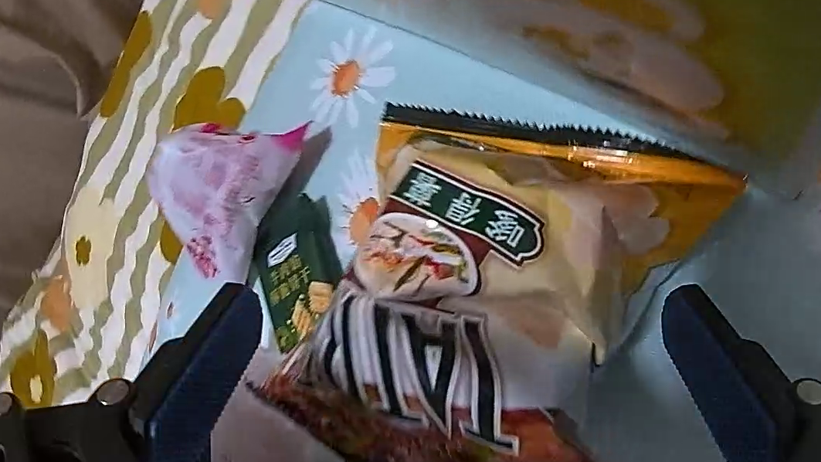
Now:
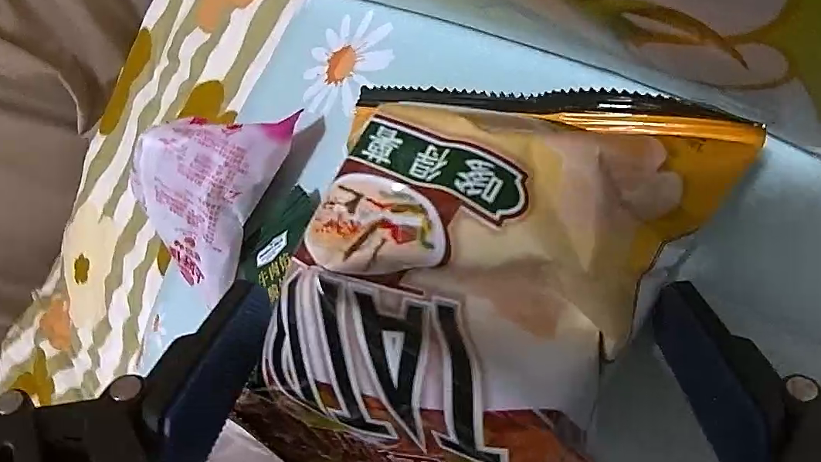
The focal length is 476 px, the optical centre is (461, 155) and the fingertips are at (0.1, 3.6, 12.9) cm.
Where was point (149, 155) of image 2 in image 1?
[168, 162]
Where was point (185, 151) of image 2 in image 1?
[203, 159]
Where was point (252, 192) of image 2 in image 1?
[264, 197]
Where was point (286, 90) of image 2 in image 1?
[294, 98]
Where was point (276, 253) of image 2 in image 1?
[287, 254]
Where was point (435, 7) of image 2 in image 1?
[433, 33]
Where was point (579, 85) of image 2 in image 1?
[577, 122]
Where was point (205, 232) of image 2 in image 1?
[222, 232]
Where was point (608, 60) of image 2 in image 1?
[592, 101]
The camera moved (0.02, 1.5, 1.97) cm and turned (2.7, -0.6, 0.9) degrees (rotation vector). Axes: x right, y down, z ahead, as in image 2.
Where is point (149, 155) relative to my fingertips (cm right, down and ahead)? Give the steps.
Match in image 1: (168, 162)
Lens distortion: large, but it mostly cancels out here
With the camera's turn undone = (168, 162) rotated by (-2.7, 0.6, -0.9) degrees = (175, 189)
Parallax in y = 189 - 155 = 34 px
Pixels from centre = 189 - 155 = 34 px
Depth = (focal length × move down - pixels from centre × move ahead) / parallax = (476 × 1.5 - 34 × 1.97) / 34 = (714 - 66.98) / 34 = 647.02 / 34 = 19.0 cm
Right of the camera ≈ -14.8 cm
Down from the camera ≈ 0.0 cm
From the fingertips = (right, down, depth) - fingertips = (-14.8, 0.0, 19.0) - (0.1, 3.6, 12.9) = (-14.9, -3.6, 6.1) cm
Between the fingers? no
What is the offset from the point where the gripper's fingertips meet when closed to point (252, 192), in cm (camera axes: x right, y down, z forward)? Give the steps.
Match in image 1: (264, 197)
Lens distortion: small
With the camera's turn undone = (264, 197) rotated by (-2.7, 0.6, -0.9) degrees = (270, 223)
Parallax in y = 223 - 192 = 31 px
Pixels from centre = 223 - 155 = 68 px
Depth = (focal length × move down - pixels from centre × move ahead) / parallax = (476 × 1.5 - 68 × 1.97) / 31 = (714 - 133.96) / 31 = 580.04 / 31 = 18.7 cm
Right of the camera ≈ -8.9 cm
Down from the camera ≈ 1.6 cm
From the fingertips = (right, down, depth) - fingertips = (-8.9, 1.6, 18.7) - (0.1, 3.6, 12.9) = (-9.0, -2.0, 5.8) cm
Between the fingers? no
